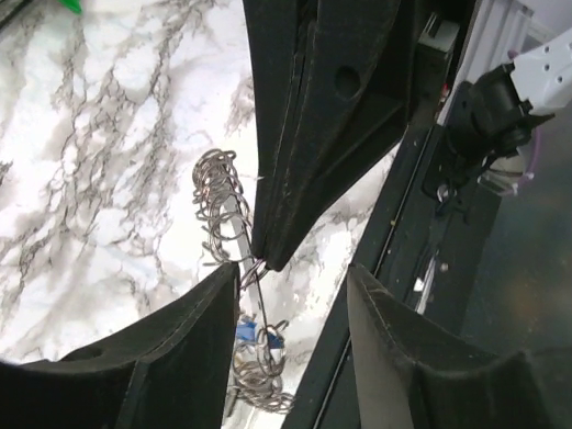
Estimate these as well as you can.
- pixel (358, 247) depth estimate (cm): 52.4
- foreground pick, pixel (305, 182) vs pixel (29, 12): pixel (305, 182)
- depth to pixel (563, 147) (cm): 63.5
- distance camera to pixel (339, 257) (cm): 51.2
